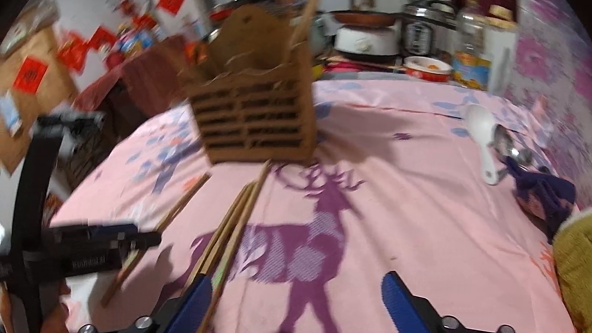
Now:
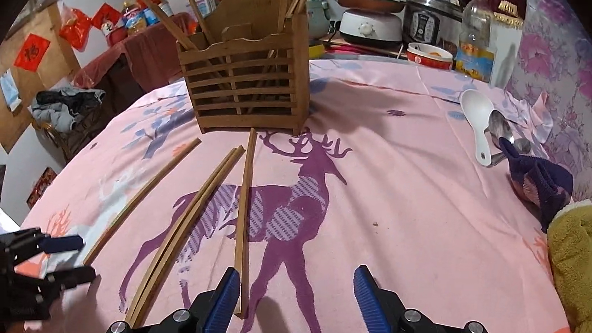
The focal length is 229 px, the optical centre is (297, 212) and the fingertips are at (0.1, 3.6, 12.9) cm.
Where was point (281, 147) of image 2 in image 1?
[293, 181]
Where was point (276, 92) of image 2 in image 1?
[284, 125]
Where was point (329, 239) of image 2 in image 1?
[350, 276]
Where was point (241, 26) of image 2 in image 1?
[244, 56]
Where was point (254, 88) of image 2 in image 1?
[262, 121]
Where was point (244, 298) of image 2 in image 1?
out of view
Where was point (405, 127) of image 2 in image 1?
[412, 152]
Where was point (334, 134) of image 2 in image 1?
[345, 166]
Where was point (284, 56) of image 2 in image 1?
[291, 88]
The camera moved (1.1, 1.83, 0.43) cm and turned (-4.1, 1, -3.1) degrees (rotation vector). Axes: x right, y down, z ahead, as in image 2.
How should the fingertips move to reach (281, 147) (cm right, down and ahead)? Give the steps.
Match in image 1: (293, 181)
Lens distortion: too large to triangulate
Estimated depth ≈ 23.2 cm
Right of the camera = (x − centre x) × depth ÷ focal length = (281 − 297) × 23.2 ÷ 229 = -1.6 cm
Down from the camera = (y − centre y) × depth ÷ focal length = (147 − 212) × 23.2 ÷ 229 = -6.6 cm
From the fingertips = (right, down, depth) − fingertips = (-1.6, -6.6, 23.2) − (0.1, 3.6, 12.9) = (-1.7, -10.2, 10.3) cm
Would closing now pinch that exact spot? no
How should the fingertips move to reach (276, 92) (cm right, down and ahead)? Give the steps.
Match in image 1: (284, 125)
Lens distortion: too large to triangulate
Estimated depth ≈ 21.7 cm
Right of the camera ≈ -2.2 cm
Down from the camera ≈ -12.6 cm
From the fingertips = (right, down, depth) − fingertips = (-2.2, -12.6, 21.7) − (0.1, 3.6, 12.9) = (-2.3, -16.2, 8.8) cm
Would closing now pinch that exact spot? no
